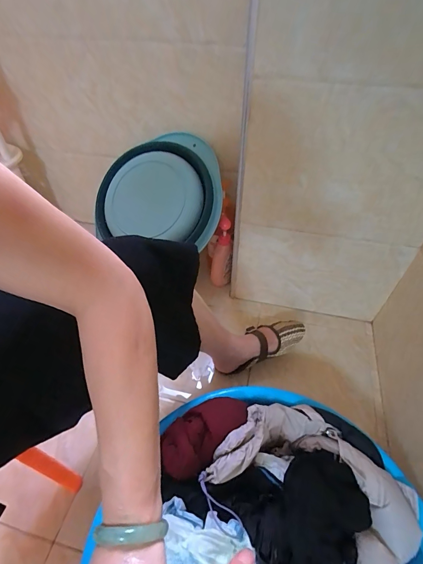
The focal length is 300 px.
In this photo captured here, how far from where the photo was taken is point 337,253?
71.9 centimetres

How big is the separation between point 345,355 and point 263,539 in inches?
20.31

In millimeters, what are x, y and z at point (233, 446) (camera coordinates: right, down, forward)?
(33, 248, 457)

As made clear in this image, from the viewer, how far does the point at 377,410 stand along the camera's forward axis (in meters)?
0.70

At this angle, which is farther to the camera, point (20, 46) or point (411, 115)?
point (20, 46)

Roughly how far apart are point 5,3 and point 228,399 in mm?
988

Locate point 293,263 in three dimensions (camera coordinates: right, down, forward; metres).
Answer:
(0.209, -0.046, 0.775)

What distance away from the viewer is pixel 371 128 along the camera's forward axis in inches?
20.91

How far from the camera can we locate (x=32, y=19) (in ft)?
2.27

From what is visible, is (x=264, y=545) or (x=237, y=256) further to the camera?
(x=237, y=256)

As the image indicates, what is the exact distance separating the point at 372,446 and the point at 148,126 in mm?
893

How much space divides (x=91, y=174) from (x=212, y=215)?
0.44 m

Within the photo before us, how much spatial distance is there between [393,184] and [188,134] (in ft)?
1.68

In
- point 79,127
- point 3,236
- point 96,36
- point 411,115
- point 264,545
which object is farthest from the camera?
point 79,127

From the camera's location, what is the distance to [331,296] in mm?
820

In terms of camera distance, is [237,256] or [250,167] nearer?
[250,167]

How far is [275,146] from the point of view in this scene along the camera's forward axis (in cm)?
58.5

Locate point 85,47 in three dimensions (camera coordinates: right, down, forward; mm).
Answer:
(-297, -555, 718)

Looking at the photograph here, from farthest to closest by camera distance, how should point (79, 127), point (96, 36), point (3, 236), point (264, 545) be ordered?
1. point (79, 127)
2. point (96, 36)
3. point (264, 545)
4. point (3, 236)

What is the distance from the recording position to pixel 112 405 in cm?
27.8

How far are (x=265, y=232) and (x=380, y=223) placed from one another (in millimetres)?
238

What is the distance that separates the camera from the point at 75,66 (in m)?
0.75

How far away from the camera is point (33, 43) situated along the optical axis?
0.73 m
